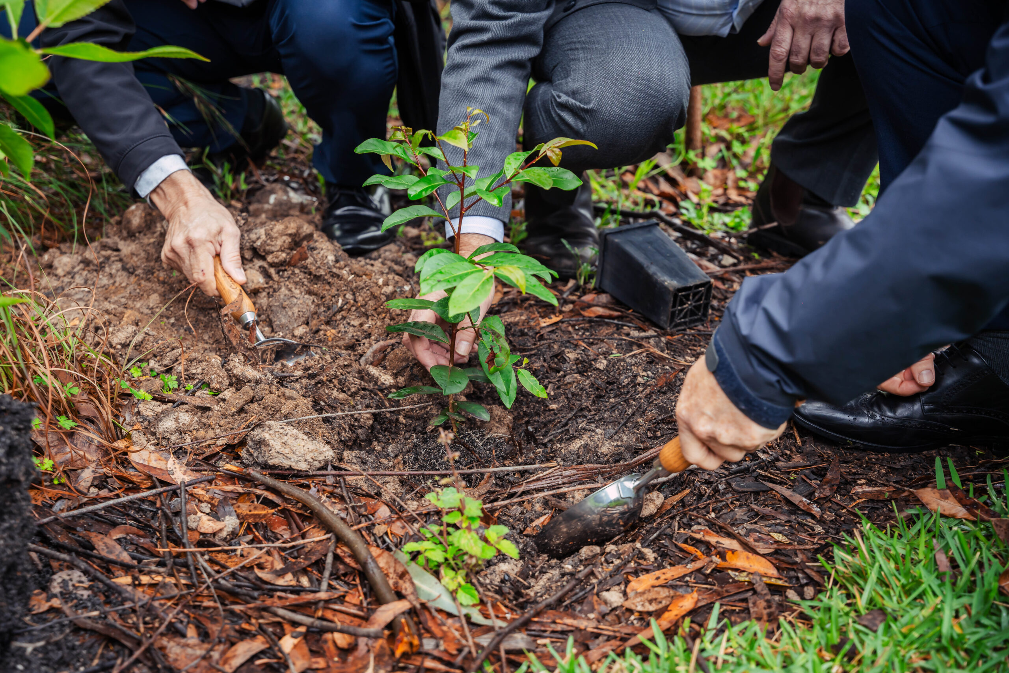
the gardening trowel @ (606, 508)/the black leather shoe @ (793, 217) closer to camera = gardening trowel
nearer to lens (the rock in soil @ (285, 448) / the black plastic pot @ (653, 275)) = rock in soil
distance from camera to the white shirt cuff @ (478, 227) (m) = 0.94
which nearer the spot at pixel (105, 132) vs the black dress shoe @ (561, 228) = spot at pixel (105, 132)
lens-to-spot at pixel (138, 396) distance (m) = 0.89
